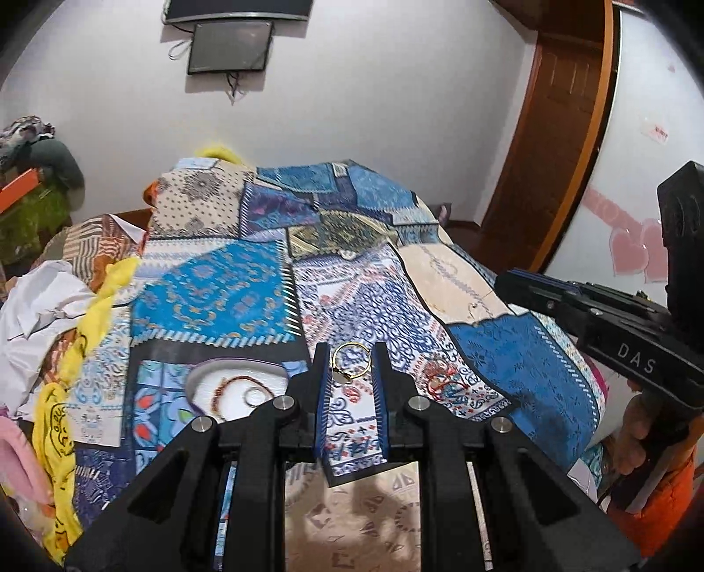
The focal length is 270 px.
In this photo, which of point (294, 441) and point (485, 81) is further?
point (485, 81)

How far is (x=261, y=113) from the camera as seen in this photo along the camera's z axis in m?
1.16

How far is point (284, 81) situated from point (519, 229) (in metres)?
1.88

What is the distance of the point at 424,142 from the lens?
5.310ft

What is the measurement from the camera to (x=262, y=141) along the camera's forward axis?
4.163 feet

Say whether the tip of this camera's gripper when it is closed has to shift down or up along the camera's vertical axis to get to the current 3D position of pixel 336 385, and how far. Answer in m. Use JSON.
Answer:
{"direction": "down", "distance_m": 0.055}

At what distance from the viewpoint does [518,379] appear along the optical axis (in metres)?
0.23

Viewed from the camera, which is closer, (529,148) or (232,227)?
(232,227)

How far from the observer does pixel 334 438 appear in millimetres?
185

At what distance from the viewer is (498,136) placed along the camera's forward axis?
1.75 m

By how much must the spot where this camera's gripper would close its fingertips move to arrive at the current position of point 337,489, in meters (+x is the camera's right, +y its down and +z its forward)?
(-0.010, 0.106, 0.016)

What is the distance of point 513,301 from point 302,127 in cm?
150.1

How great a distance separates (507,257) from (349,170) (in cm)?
163.1

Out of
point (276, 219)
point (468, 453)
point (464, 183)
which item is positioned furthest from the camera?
point (464, 183)

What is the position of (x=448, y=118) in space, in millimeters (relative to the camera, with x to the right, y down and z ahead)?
(661, -1143, 1532)

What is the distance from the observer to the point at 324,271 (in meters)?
0.40

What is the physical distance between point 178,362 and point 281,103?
1.41 metres

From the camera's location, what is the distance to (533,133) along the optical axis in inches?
58.82

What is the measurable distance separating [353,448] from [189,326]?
22.7cm

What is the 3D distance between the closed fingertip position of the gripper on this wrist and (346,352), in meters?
0.13

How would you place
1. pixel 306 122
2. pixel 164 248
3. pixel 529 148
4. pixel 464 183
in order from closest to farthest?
pixel 164 248 < pixel 306 122 < pixel 529 148 < pixel 464 183

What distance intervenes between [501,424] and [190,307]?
336 millimetres

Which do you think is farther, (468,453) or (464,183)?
(464,183)

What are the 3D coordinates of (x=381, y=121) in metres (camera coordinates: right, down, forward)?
(0.172, -0.984, 1.425)

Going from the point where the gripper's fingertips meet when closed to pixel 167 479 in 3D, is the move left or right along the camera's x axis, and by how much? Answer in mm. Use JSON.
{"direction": "left", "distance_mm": 47}

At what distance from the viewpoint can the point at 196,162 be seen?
0.62 metres

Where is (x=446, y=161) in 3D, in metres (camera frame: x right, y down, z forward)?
(0.697, -0.908, 1.779)
